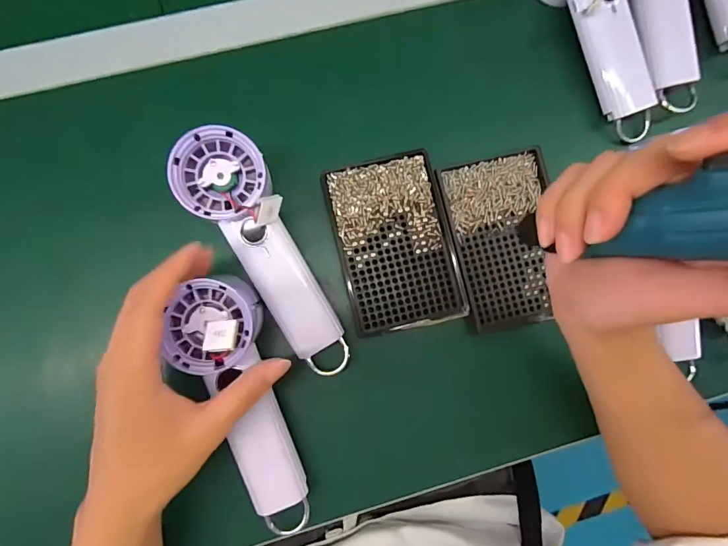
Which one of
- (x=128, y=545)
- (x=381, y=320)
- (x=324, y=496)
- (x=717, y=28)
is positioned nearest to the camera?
(x=128, y=545)

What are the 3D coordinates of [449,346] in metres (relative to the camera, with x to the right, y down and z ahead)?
(0.111, 0.096, 0.535)

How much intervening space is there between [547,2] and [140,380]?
444mm

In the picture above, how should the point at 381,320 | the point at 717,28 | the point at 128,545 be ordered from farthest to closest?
the point at 717,28 → the point at 381,320 → the point at 128,545

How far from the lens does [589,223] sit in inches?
7.53

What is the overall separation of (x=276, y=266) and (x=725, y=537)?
0.342m

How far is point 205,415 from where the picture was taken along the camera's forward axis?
250mm

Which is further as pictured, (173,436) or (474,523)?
(474,523)

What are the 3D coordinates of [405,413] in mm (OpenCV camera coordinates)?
(54, 181, 528)

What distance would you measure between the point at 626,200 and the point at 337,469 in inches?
17.53

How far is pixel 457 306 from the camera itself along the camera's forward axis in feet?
1.082

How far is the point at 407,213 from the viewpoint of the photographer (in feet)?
1.091

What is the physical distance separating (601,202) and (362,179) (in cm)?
18.5

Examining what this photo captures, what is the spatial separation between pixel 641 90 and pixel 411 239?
0.773 feet

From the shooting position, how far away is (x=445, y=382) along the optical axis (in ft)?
1.746

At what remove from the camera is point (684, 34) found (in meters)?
0.346

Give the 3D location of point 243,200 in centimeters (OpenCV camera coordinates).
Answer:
(-8.5, -5.1, 28.8)

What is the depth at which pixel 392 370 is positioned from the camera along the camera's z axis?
0.536 m

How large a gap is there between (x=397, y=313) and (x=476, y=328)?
6.2cm

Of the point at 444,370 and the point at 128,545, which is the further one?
the point at 444,370

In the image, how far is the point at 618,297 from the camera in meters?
0.207

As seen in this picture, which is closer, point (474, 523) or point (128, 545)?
point (128, 545)

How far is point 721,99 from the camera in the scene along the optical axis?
15.48 inches
